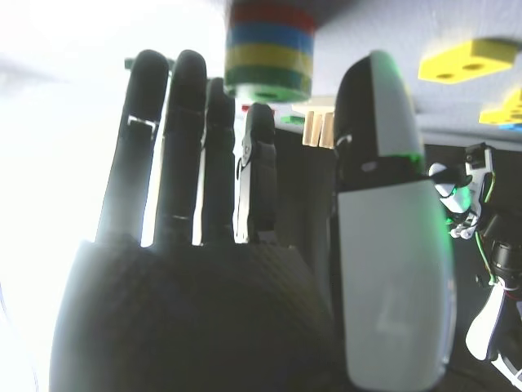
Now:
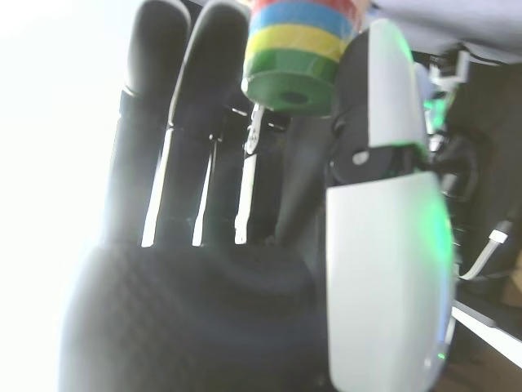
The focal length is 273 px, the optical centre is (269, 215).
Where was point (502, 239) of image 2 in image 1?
out of view
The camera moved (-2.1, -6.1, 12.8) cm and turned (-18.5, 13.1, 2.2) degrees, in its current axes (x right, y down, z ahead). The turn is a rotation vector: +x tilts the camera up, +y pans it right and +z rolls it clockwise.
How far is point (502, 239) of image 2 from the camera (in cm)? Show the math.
In image 1: out of view, so can't triangulate
Depth: about 51.9 cm
